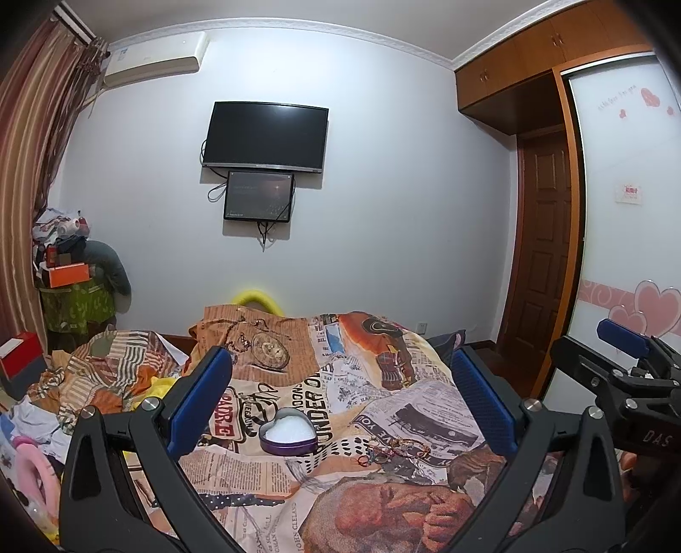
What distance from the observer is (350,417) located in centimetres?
44.9

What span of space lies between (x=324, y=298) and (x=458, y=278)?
107.3cm

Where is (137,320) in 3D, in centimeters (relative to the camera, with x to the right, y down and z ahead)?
(-140.7, 32.2, 137.2)

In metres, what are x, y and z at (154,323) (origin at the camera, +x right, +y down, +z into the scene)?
(-1.260, 0.332, 1.410)

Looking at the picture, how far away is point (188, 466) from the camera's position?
0.875 feet

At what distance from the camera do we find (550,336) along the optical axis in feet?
4.78

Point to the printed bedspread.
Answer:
[383,506]

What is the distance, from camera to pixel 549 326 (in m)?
1.47

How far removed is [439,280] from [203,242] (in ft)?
5.45

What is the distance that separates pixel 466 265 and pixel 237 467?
2.03 metres

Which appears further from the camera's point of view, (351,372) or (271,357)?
(271,357)

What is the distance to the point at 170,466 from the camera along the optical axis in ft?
0.14

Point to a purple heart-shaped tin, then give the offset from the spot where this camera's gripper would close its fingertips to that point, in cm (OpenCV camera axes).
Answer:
(288, 432), offset (-9.3, 24.3, 26.0)

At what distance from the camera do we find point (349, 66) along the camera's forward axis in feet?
4.70

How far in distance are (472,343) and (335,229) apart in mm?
1600

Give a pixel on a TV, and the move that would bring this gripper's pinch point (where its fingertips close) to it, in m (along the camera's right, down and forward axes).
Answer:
(266, 136), offset (-0.446, -0.843, 1.216)

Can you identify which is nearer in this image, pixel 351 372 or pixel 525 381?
pixel 351 372

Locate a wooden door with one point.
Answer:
(540,255)

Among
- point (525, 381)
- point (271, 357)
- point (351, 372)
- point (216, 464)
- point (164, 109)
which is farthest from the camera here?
point (525, 381)

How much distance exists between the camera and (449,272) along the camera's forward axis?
1.89 meters

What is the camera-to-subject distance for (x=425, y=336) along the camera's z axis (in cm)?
195.0
